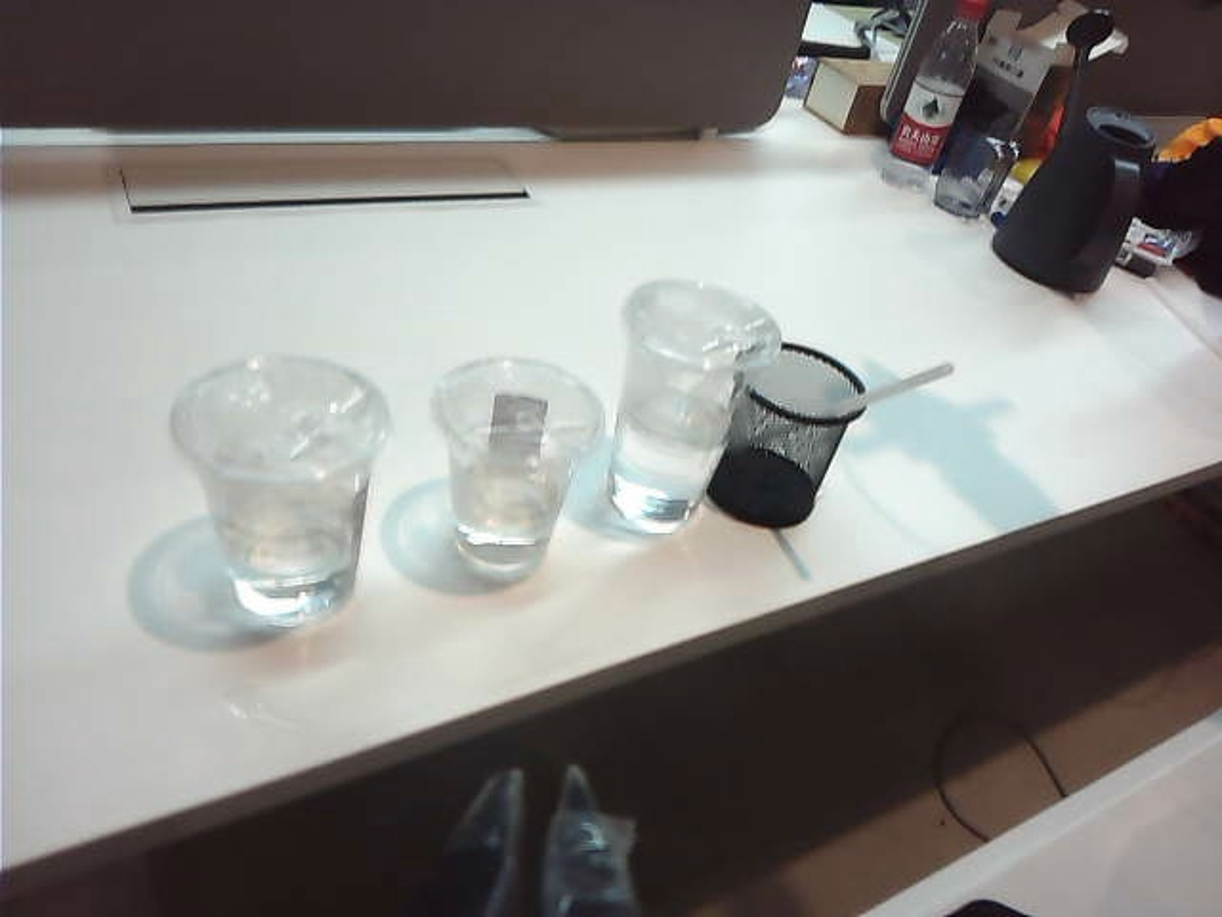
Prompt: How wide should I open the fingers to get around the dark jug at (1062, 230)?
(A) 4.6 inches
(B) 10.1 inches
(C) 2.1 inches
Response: A

